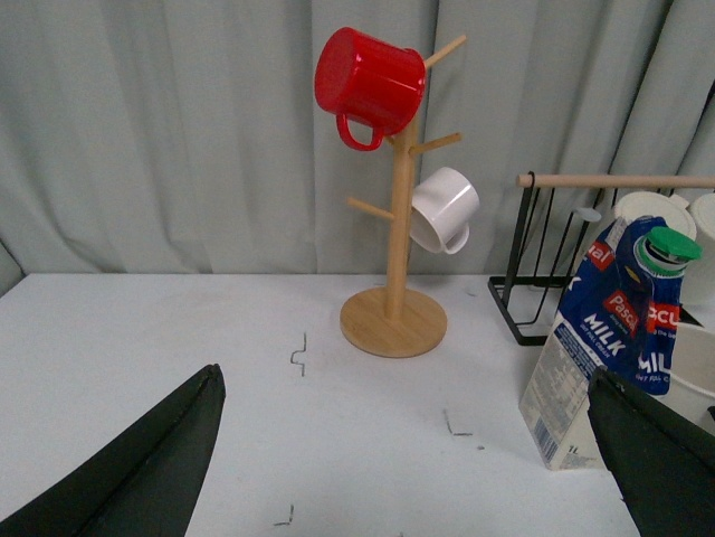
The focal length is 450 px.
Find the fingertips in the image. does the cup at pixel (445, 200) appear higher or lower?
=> Higher.
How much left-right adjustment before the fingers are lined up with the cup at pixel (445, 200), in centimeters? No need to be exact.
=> Right: 8 centimeters.
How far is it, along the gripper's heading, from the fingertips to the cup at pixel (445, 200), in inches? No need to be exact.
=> 14 inches.
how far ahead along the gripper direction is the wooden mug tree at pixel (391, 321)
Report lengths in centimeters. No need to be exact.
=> 34 centimeters.
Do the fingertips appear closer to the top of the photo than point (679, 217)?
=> No.
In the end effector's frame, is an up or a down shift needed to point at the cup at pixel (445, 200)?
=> Down.
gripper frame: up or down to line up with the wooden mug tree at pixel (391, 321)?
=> Down.
